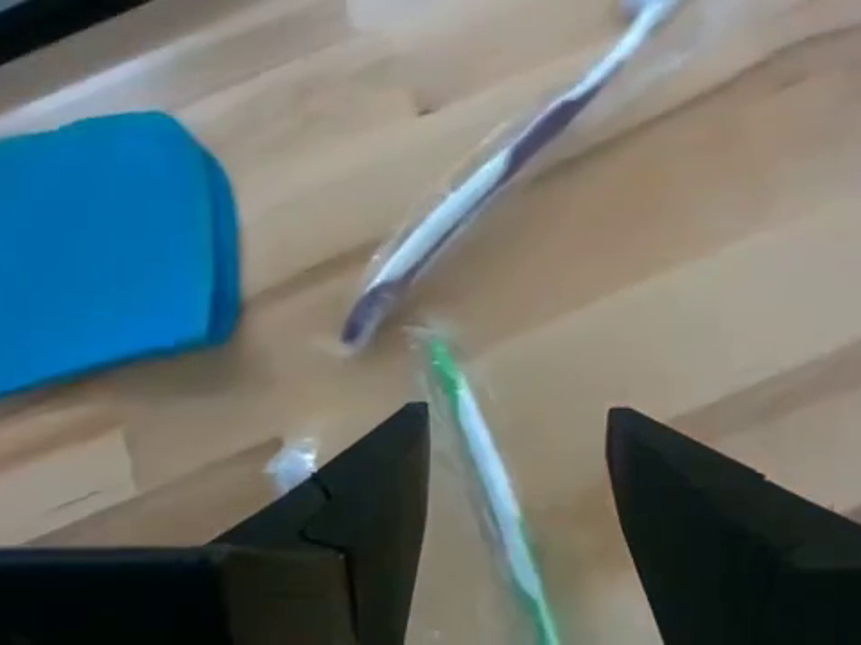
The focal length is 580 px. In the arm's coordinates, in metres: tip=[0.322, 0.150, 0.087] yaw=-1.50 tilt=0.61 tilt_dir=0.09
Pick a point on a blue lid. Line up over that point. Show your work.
Blue lid: at (49, 251)
Where the gripper would land: (504, 450)
Gap right in the picture: about -0.161 m
Gap up in the picture: about 0.071 m
Picture right, in the arm's axes = (cos(yaw), sin(yaw)) = (cos(-1.50), sin(-1.50)) = (0.071, -0.997)
Picture up, in the arm's axes = (-sin(yaw), cos(yaw)) = (0.997, 0.071)
Move = gap right * picture right + gap up * picture up = -0.161 * (0.071, -0.997) + 0.071 * (0.997, 0.071) = (0.059, 0.166) m
Goal = tip + move = (0.322, 0.150) + (0.059, 0.166) = (0.381, 0.316) m
Length of the move = sqrt(0.059^2 + 0.166^2) = 0.176 m
Lined up before moving (within 0.02 m)? 0.176 >= 0.02, so no
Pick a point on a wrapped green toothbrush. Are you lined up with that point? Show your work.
Wrapped green toothbrush: at (479, 455)
Where the gripper would land: (504, 450)
Gap right in the picture: about -0.008 m
Gap up in the picture: about -0.001 m
Picture right, in the arm's axes = (cos(yaw), sin(yaw)) = (cos(-1.50), sin(-1.50)) = (0.071, -0.997)
Picture up, in the arm's axes = (-sin(yaw), cos(yaw)) = (0.997, 0.071)
Move = gap right * picture right + gap up * picture up = -0.008 * (0.071, -0.997) + (-0.001) * (0.997, 0.071) = (-0.002, 0.008) m
Goal = tip + move = (0.322, 0.150) + (-0.002, 0.008) = (0.320, 0.158) m
Length of the move = sqrt((-0.002)^2 + 0.008^2) = 0.008 m
Lined up (within 0.02 m)? 0.008 < 0.02, so yes
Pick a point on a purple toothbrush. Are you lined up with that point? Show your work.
Purple toothbrush: at (488, 180)
Where the gripper would land: (504, 450)
Gap right in the picture: about -0.004 m
Gap up in the picture: about 0.087 m
Picture right, in the arm's axes = (cos(yaw), sin(yaw)) = (cos(-1.50), sin(-1.50)) = (0.071, -0.997)
Picture up, in the arm's axes = (-sin(yaw), cos(yaw)) = (0.997, 0.071)
Move = gap right * picture right + gap up * picture up = -0.004 * (0.071, -0.997) + 0.087 * (0.997, 0.071) = (0.086, 0.010) m
Goal = tip + move = (0.322, 0.150) + (0.086, 0.010) = (0.408, 0.160) m
Length of the move = sqrt(0.086^2 + 0.010^2) = 0.087 m
Lined up (within 0.02 m)? 0.087 >= 0.02, so no
